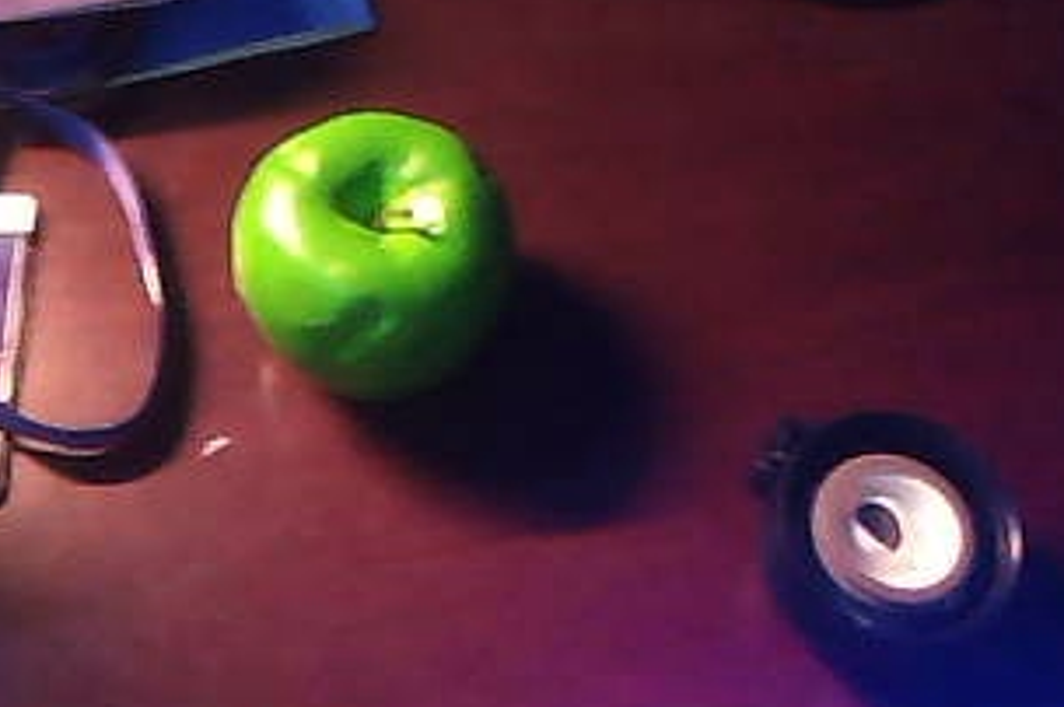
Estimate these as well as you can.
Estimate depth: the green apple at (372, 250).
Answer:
16.9 in
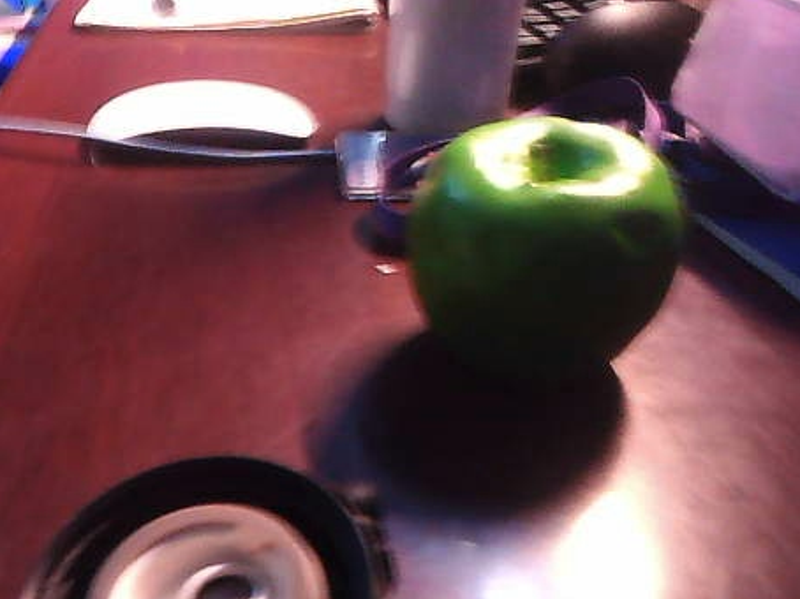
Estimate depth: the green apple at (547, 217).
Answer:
8.2 in
